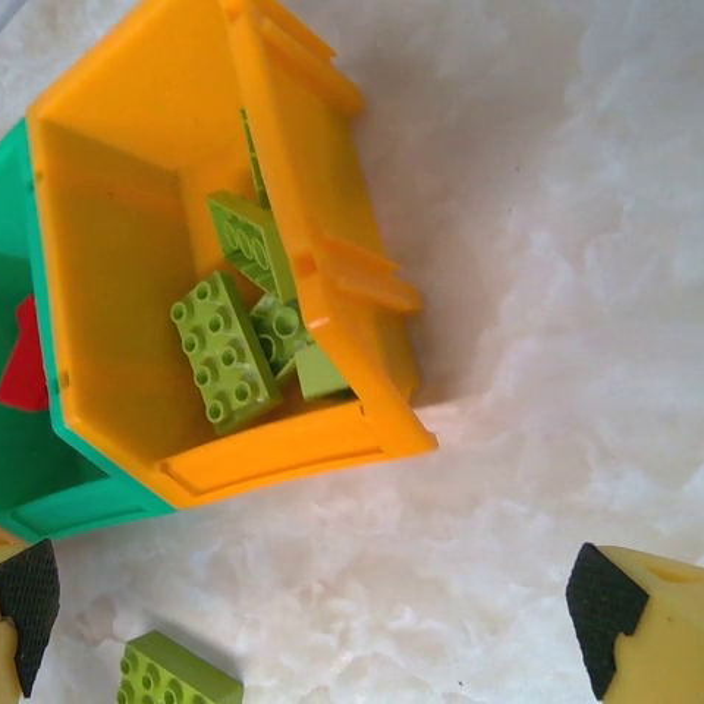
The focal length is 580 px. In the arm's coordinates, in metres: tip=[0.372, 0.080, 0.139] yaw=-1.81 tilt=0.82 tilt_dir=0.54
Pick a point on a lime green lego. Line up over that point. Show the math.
Lime green lego: at (239, 389)
Where the gripper would land: (534, 490)
Offset right in the image ≈ -0.103 m
Offset up in the image ≈ 0.037 m
Image right, in the arm's axes = (cos(yaw), sin(yaw)) = (cos(-1.81), sin(-1.81)) = (-0.237, -0.972)
Image up, in the arm's axes = (-sin(yaw), cos(yaw)) = (0.972, -0.237)
Move = offset right × image right + offset up × image up = -0.103 × (-0.237, -0.972) + 0.037 × (0.972, -0.237) = (0.060, 0.091) m
Goal = tip + move = (0.372, 0.080) + (0.060, 0.091) = (0.432, 0.171) m
Length of the move = √(0.060² + 0.091²) = 0.109 m
Lined up before the move (within 0.02 m)? 0.109 ≥ 0.02, so no
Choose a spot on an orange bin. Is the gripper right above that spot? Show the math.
Orange bin: at (135, 135)
Where the gripper would land: (534, 490)
Offset right in the image ≈ -0.155 m
Offset up in the image ≈ 0.154 m
Image right, in the arm's axes = (cos(yaw), sin(yaw)) = (cos(-1.81), sin(-1.81)) = (-0.237, -0.972)
Image up, in the arm's axes = (-sin(yaw), cos(yaw)) = (0.972, -0.237)
Move = offset right × image right + offset up × image up = -0.155 × (-0.237, -0.972) + 0.154 × (0.972, -0.237) = (0.186, 0.114) m
Goal = tip + move = (0.372, 0.080) + (0.186, 0.114) = (0.558, 0.194) m
Length of the move = √(0.186² + 0.114²) = 0.218 m
Lined up (within 0.02 m)? 0.218 ≥ 0.02, so no
